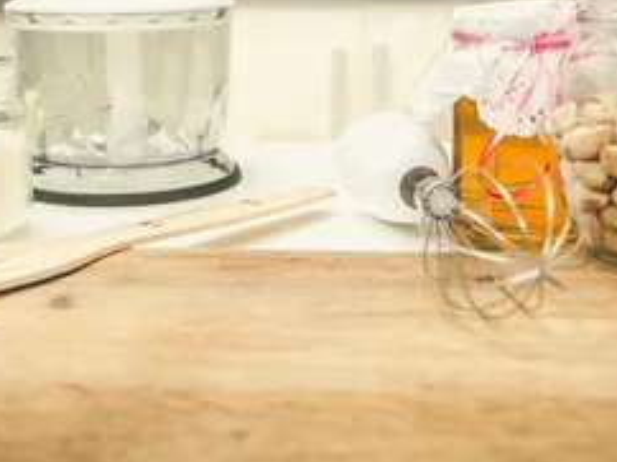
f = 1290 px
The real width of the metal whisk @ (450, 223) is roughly 6.3cm.
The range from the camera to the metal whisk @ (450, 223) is 62.1cm.
